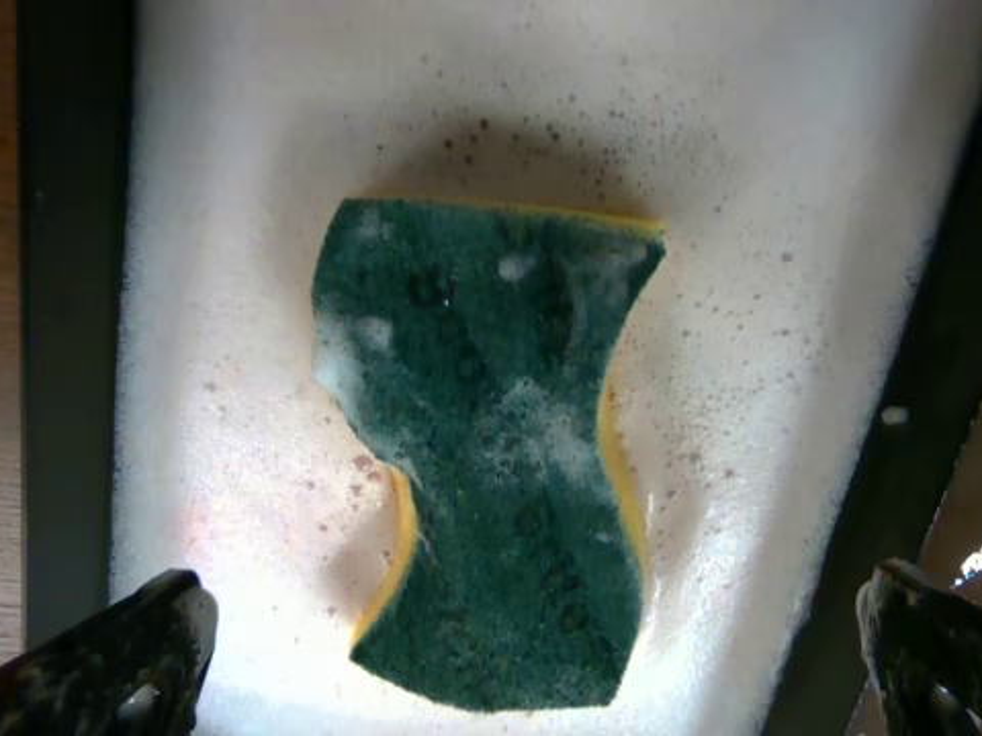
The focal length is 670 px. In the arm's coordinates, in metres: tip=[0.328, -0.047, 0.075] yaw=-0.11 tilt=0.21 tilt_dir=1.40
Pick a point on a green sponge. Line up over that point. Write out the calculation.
Green sponge: at (473, 295)
Spot straight below the gripper: (535, 465)
Gap right in the image ≈ -0.013 m
Gap up in the image ≈ 0.038 m
Image right, in the arm's axes = (cos(yaw), sin(yaw)) = (cos(-0.11), sin(-0.11)) = (0.994, -0.110)
Image up, in the arm's axes = (-sin(yaw), cos(yaw)) = (0.110, 0.994)
Move = gap right × image right + gap up × image up = -0.013 × (0.994, -0.110) + 0.038 × (0.110, 0.994) = (-0.009, 0.039) m
New position = tip + move = (0.328, -0.047) + (-0.009, 0.039) = (0.319, -0.008) m
Distance to move = √((-0.009)² + 0.039²) = 0.040 m
Lined up to begin with (within 0.02 m)? 0.040 ≥ 0.02, so no
